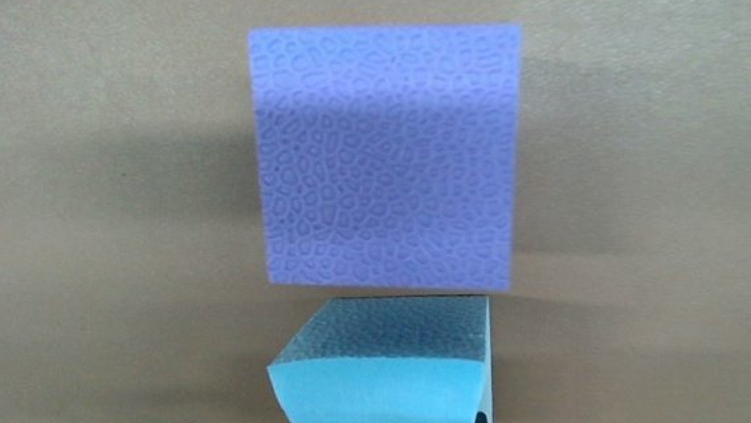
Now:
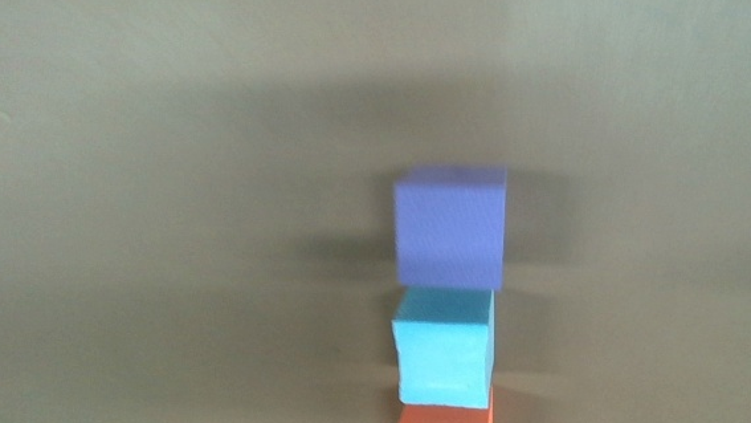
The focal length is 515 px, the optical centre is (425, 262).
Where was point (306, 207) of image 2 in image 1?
[116, 157]
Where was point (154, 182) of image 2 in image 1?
out of view
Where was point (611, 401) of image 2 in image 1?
out of view
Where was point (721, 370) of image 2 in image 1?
out of view
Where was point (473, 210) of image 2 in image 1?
[435, 86]
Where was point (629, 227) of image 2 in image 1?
[736, 182]
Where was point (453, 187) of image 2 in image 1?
[385, 29]
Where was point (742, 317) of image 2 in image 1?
out of view
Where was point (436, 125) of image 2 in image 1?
out of view
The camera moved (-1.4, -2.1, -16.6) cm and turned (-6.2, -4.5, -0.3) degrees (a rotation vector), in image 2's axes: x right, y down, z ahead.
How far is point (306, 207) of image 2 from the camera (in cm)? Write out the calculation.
In image 1: (116, 157)
Lens distortion: small
Corrected for the turn = (116, 157) rotated by (6.2, 4.5, 0.3) degrees = (162, 102)
Shift in x = 162 - 306 = -144 px
Pixels from centre = 162 - 425 = -263 px
Depth = (focal length * move right - pixels from centre * move ahead) / shift = (515 * (-1.4) - (-263) * (-16.6)) / (-144) = (-721 - 4365.8) / (-144) = -5086.8 / (-144) = 35.3 cm
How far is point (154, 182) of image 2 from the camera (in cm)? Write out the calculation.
In image 1: out of view, so can't triangulate
Depth by eye: about 36.3 cm
